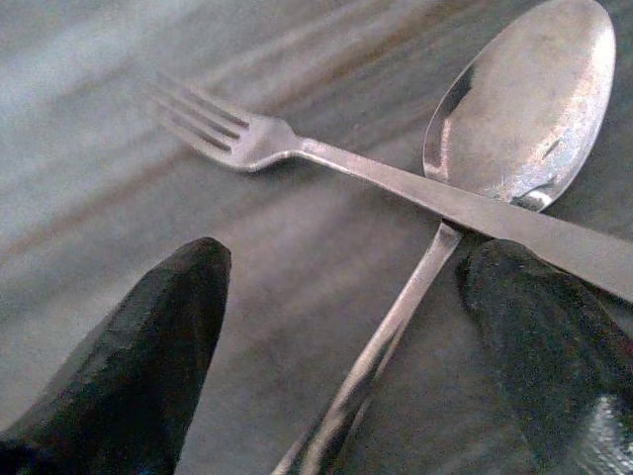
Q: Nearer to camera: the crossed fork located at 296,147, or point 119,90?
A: The crossed fork located at 296,147, it seems.
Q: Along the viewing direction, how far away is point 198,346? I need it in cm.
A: It's roughly 8.1 centimetres from the lens.
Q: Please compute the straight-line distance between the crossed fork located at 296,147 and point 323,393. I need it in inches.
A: Just about 2.9 inches.
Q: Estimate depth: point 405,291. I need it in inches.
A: 3.9 inches from the camera.
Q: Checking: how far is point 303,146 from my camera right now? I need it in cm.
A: It's about 12.7 centimetres away.
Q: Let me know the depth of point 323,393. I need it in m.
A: Around 0.093 metres.
